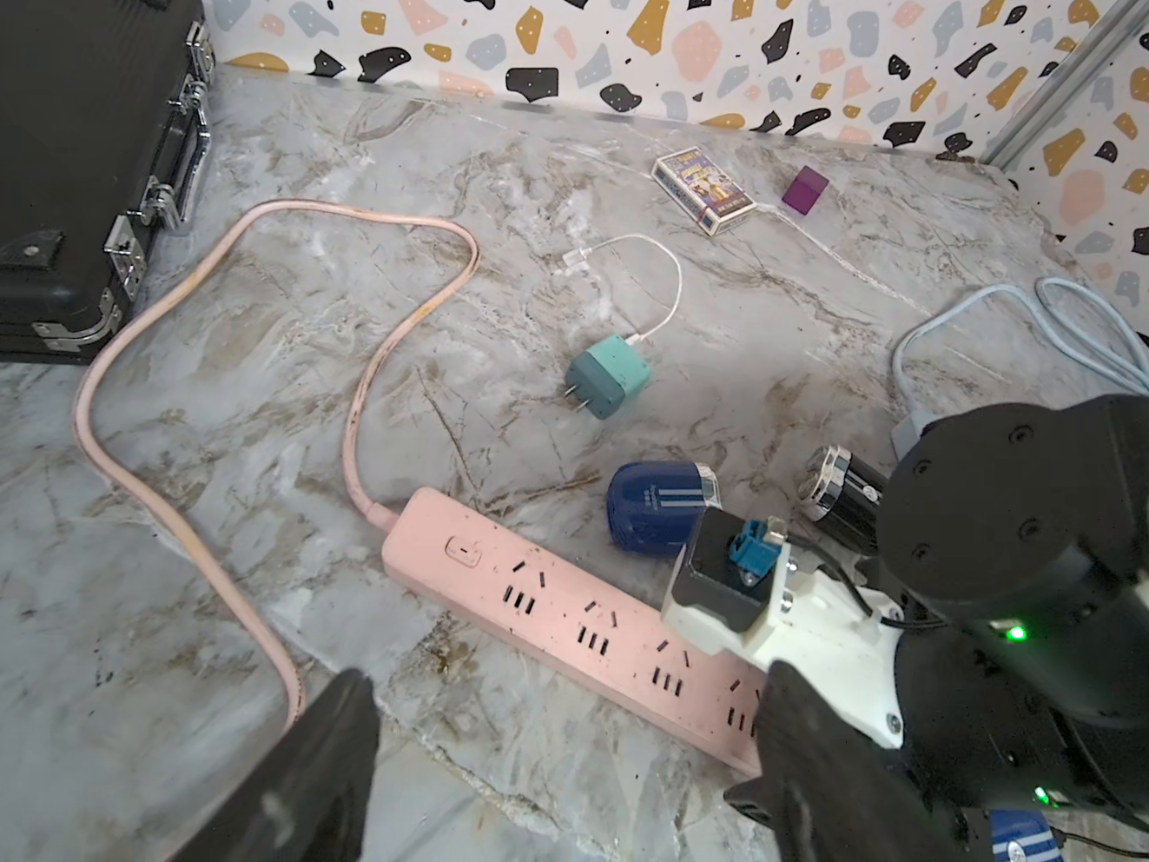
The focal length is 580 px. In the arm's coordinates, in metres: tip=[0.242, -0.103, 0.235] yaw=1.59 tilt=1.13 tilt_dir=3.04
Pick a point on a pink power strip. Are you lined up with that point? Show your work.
Pink power strip: at (452, 555)
Going straight down, the gripper lands at: (437, 784)
Error right in the picture ≈ -0.006 m, ignoring height (the point only appears right of the landing spot because of the viewpoint)
Error up in the picture ≈ 0.089 m
Picture right, in the arm's axes = (cos(yaw), sin(yaw)) = (cos(1.59), sin(1.59)) = (-0.019, 1.000)
Picture up, in the arm's axes = (-sin(yaw), cos(yaw)) = (-1.000, -0.019)
Move = error right · picture right + error up · picture up = -0.006 · (-0.019, 1.000) + 0.089 · (-1.000, -0.019) = (-0.089, -0.008) m
Target = tip + move = (0.242, -0.103) + (-0.089, -0.008) = (0.153, -0.111) m
Distance to move = √((-0.089)² + (-0.008)²) = 0.089 m
Lined up (within 0.02 m)? 0.089 ≥ 0.02, so no
